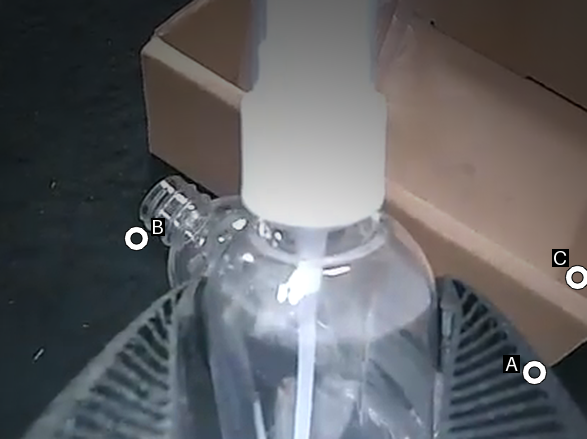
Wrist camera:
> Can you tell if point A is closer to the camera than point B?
Yep
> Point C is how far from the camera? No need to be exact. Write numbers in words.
Twenty-one centimetres
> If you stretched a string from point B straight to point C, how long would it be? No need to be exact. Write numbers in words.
Fifteen centimetres
